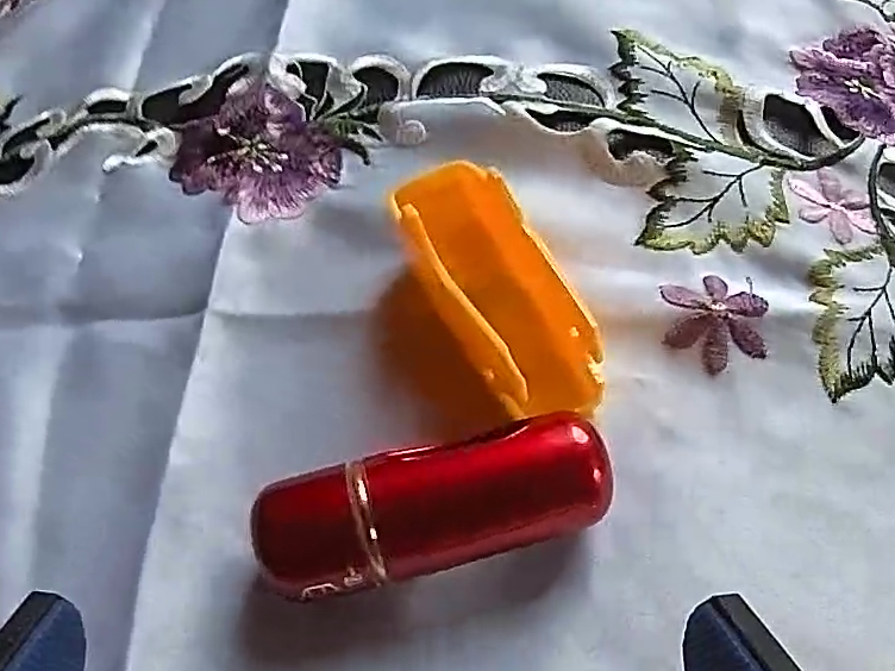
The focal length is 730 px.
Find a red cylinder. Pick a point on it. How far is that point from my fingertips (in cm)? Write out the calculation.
Where the fingertips would meet: at (389, 587), depth ≈ 12.9 cm
Red cylinder: at (390, 516), depth ≈ 13.5 cm
Forward = object depth − fingertip depth = 13.5 − 12.9 = 0.6 cm
Right of the fingertips ≈ 0.0 cm
Down from the fingertips ≈ -1.2 cm
Total distance = √(forward² + right² + down²) = √(0.6² + 0.0² + (-1.2)²) = 1.3 cm
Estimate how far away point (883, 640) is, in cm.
12.4
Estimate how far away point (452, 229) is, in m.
0.161
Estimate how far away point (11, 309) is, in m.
0.202
